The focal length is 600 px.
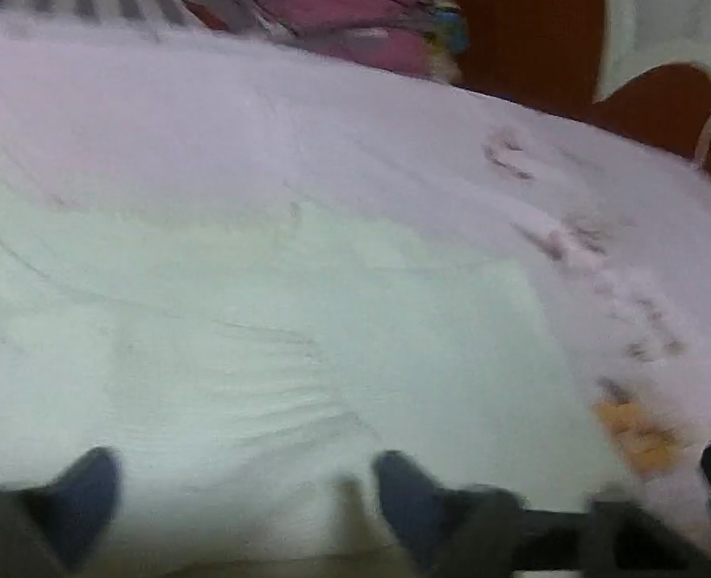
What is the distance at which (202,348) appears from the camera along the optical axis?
0.701 ft

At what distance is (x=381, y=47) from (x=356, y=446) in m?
1.253

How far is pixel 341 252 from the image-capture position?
0.976ft

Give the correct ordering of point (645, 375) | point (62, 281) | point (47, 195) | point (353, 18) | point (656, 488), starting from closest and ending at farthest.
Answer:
point (62, 281) < point (47, 195) < point (656, 488) < point (645, 375) < point (353, 18)

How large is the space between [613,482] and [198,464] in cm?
20.1

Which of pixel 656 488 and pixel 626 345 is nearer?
pixel 656 488

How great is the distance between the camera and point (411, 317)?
0.926ft

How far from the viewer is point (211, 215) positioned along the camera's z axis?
27.5cm

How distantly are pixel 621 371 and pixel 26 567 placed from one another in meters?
0.346

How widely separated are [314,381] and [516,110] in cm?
51.7

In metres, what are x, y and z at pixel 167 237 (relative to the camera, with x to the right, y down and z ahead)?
(-0.080, -0.023, 0.249)

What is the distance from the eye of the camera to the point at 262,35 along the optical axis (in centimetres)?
124.9

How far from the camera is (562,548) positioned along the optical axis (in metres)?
0.092

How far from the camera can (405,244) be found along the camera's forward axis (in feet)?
1.079

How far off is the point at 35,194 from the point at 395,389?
17.5 centimetres

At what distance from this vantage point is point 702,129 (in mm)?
1033

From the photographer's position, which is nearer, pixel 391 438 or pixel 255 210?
pixel 391 438

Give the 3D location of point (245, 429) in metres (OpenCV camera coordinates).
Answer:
(-0.036, 0.047, 0.195)

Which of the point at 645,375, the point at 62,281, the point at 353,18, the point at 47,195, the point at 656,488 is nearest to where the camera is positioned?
the point at 62,281

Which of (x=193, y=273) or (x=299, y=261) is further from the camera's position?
(x=299, y=261)

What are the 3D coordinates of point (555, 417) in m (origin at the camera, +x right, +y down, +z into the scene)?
(0.099, 0.061, 0.278)

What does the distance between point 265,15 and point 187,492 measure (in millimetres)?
1321

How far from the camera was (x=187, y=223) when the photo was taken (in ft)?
0.863
